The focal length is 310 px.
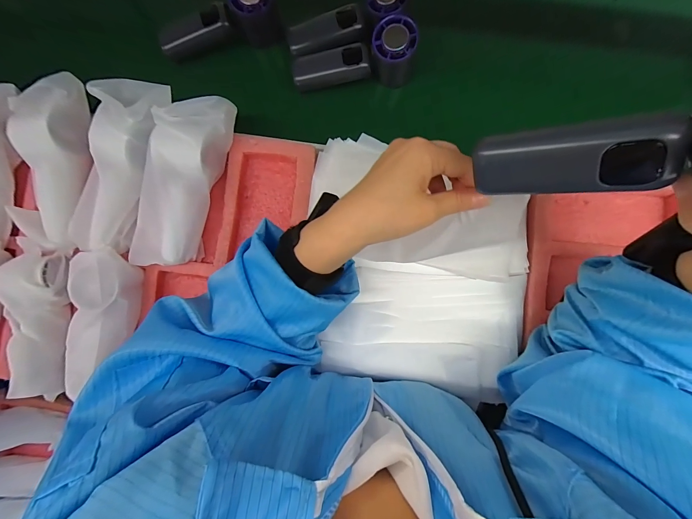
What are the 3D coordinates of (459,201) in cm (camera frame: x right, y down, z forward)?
(9.0, -4.6, 24.6)

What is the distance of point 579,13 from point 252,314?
1.789 feet

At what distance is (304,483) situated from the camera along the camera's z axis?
17.1 centimetres

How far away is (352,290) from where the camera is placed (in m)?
0.31

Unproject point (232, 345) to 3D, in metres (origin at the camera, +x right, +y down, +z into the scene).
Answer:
(-0.100, 0.076, 0.274)

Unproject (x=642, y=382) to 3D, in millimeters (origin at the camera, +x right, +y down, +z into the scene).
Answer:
(229, 95, 240)

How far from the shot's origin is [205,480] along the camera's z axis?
0.493 ft

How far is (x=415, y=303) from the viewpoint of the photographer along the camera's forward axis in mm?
353

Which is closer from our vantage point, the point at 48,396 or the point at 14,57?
the point at 48,396

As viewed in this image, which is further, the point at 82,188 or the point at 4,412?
the point at 4,412

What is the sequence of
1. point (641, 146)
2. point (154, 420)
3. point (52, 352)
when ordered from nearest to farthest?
point (641, 146), point (154, 420), point (52, 352)

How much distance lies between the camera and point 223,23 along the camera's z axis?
373 mm

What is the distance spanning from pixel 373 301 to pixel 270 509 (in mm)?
225

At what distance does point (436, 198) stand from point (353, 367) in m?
0.21

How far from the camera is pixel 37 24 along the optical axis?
23.19 inches

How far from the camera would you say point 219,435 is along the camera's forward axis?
0.19m

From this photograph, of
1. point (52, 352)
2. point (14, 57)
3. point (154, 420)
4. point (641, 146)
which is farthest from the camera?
point (14, 57)

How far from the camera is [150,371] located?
0.27m

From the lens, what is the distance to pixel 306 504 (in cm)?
16.7

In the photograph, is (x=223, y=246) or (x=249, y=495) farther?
(x=223, y=246)

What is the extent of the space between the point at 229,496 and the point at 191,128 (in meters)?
0.32

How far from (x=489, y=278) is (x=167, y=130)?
14.94 inches

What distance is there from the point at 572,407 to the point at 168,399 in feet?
0.98
